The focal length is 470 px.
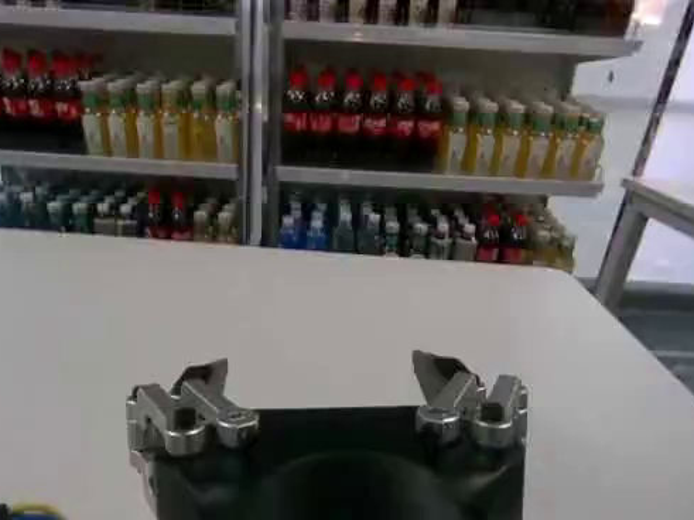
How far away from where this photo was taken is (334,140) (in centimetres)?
128.3

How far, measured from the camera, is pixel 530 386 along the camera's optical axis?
401 mm

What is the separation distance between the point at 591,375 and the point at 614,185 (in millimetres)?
1593

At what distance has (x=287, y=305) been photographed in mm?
482

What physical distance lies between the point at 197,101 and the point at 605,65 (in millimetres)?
1284

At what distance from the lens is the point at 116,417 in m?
0.318

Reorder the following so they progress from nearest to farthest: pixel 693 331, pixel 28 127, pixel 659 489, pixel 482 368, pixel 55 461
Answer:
pixel 55 461 < pixel 659 489 < pixel 482 368 < pixel 28 127 < pixel 693 331

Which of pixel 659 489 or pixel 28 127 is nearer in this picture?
pixel 659 489

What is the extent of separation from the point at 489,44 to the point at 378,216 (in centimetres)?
51.2

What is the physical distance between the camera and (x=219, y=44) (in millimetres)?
1428

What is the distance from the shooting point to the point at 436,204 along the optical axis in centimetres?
154.5

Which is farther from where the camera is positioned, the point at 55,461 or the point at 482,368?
the point at 482,368

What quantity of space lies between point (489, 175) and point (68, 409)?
1.209m

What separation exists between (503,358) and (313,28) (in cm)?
99.8

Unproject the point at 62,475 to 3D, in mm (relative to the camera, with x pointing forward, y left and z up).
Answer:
(270, 174, -132)

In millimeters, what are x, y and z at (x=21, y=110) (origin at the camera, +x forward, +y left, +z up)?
(1202, 882, 404)

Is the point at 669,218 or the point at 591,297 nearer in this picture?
the point at 591,297

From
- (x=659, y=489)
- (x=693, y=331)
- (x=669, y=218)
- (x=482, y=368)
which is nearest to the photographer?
(x=659, y=489)

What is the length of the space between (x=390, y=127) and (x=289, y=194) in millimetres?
410

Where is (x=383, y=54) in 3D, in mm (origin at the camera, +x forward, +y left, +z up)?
(1436, -107, 620)

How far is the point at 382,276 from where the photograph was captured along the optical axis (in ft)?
1.855

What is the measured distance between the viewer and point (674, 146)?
6.196 ft

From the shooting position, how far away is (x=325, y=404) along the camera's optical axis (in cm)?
35.4
